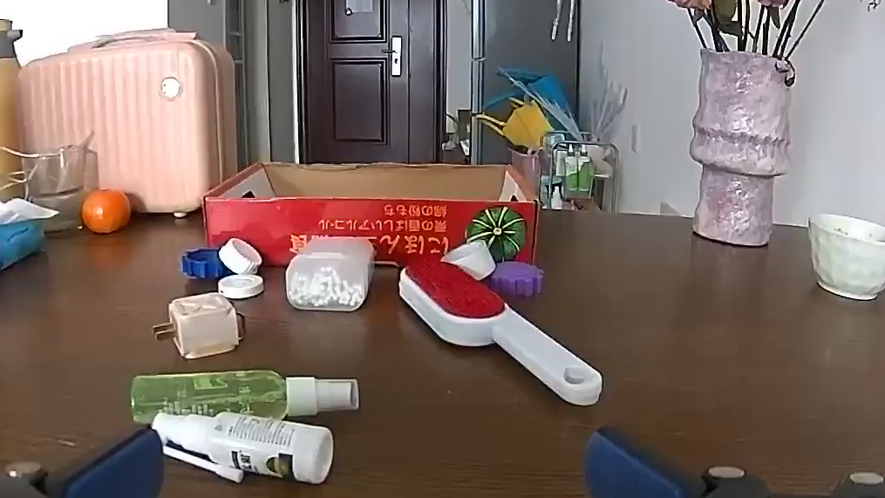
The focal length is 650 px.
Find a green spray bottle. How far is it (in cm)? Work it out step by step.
Position in the image: (193, 393)
Endpoints: (131, 400), (357, 391)
Size in pixels = √((357 − 131)² + (400 − 391)²) = 226 px
Actual size ≈ 13.0 cm
Depth = focal length × actual size ÷ size in pixels = 650 × 13.0 ÷ 226 = 37.4 cm
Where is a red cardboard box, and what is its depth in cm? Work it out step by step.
Position in the image: (416, 212)
Endpoints: (204, 214), (536, 214)
Size in pixels = 536 − 204 = 332 px
Actual size ≈ 32.6 cm
Depth = focal length × actual size ÷ size in pixels = 650 × 32.6 ÷ 332 = 63.8 cm
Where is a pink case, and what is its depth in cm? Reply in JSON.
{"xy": [154, 94], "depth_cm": 79.0}
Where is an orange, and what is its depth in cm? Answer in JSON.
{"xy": [105, 212], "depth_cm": 76.8}
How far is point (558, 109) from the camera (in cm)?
258.6
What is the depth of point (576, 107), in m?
3.149
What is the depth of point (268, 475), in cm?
32.0
